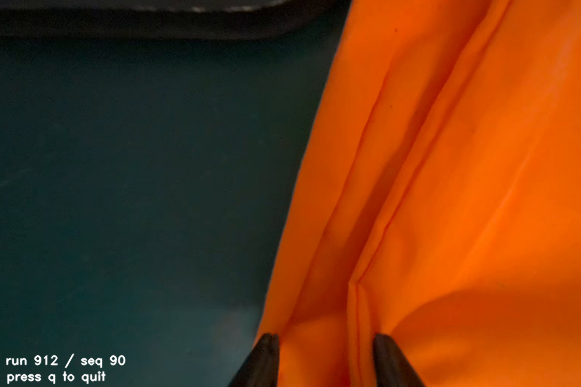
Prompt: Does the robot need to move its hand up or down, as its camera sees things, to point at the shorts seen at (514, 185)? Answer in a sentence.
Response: In the camera picture, the vertical way to aim at the shorts seen at (514, 185) is up.

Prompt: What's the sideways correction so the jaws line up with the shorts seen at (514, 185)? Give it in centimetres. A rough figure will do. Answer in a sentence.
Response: Lining my fingers up with the shorts seen at (514, 185) takes a sideways move of 7 cm to the right.

